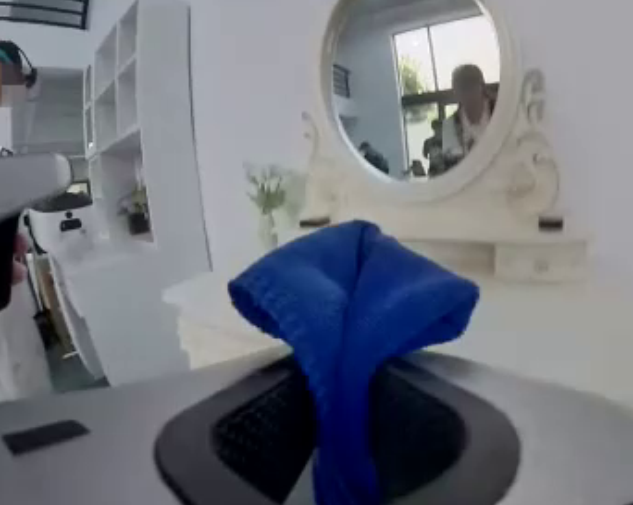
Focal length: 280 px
The z-distance from the camera to point (145, 258) is 42.7 in.
The offset in depth of point (441, 45) relative to point (548, 258) is 3.5 in.
Measured from the camera, point (100, 24) is 68.3 in away.
The Euclidean distance from point (441, 45) to point (95, 121) measures 73.1 in.
A straight line from point (145, 258) to point (100, 24) would be 102.3 in long.
The straight-line distance between point (548, 258) and point (519, 111) is 12.5 in.
